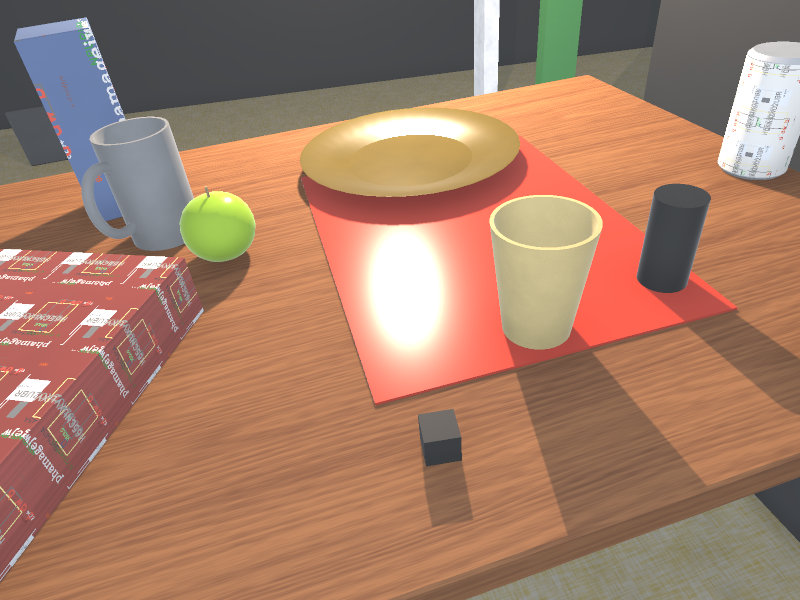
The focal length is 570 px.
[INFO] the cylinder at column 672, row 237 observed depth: 42.5 cm
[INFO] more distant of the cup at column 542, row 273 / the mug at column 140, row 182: the mug
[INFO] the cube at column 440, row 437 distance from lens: 33.4 cm
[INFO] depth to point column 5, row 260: 47.6 cm
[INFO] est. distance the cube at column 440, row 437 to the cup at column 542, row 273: 12.3 cm
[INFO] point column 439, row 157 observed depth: 69.0 cm
